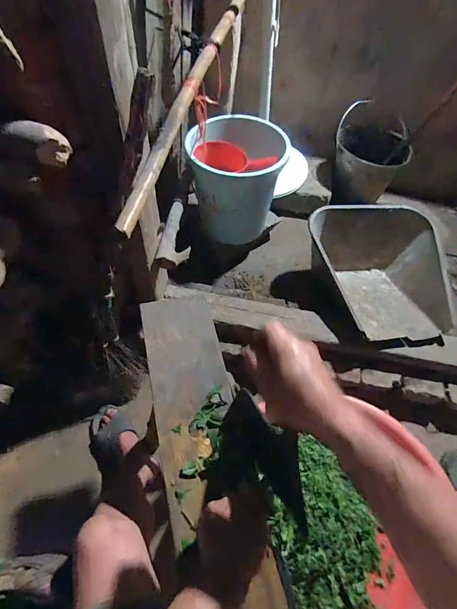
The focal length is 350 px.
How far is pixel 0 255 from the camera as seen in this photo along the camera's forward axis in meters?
0.600

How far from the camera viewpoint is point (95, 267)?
0.792 m

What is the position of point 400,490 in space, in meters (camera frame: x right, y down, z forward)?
(0.138, 0.149, 0.280)

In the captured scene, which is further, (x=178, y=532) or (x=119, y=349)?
(x=119, y=349)

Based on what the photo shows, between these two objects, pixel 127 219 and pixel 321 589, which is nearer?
pixel 127 219

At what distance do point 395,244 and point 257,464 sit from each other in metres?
1.067

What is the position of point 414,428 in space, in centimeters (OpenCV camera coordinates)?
(55.9, 37.3, 105.0)

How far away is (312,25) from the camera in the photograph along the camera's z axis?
4.527 feet

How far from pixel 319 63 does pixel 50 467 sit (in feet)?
5.835

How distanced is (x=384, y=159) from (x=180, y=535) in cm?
167.9

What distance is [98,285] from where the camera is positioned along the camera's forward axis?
818mm

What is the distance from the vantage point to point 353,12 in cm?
133.0

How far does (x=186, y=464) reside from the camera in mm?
550

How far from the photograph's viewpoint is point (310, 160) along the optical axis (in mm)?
1683

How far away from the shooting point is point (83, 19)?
0.468m

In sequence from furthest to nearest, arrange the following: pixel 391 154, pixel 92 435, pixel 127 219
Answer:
pixel 391 154 → pixel 92 435 → pixel 127 219

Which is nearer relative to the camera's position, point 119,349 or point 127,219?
point 127,219

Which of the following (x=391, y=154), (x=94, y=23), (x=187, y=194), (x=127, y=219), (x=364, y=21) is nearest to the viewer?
(x=94, y=23)

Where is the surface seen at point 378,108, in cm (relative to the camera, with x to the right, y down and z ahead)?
(66.3, -86.3, 154.0)

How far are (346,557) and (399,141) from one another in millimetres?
1604

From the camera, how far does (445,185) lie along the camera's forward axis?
173.8 centimetres

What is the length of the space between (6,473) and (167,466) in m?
0.651

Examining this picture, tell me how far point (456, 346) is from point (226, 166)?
3.067 feet
